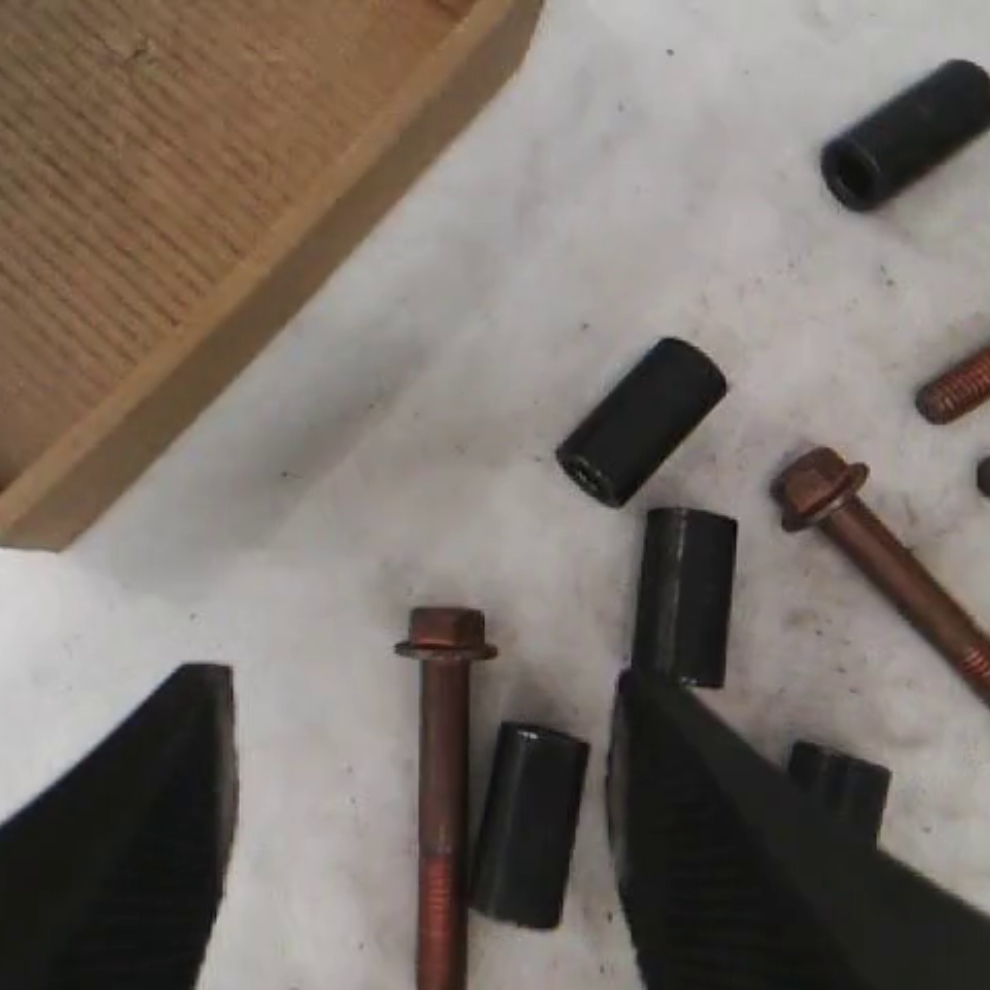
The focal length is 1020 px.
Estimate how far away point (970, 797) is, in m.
0.204
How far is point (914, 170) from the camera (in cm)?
21.6
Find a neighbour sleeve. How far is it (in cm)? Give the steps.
Location: (526, 823)
Edges: (511, 923), (545, 728)
Apparent size = √((545 − 511)² + (923 − 728)²) = 198 px
Physical size ≈ 3.5 cm
Distance = focal length × physical size / apparent size = 1020 × 3.5 / 198 = 18.0 cm
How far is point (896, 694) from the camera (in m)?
0.207
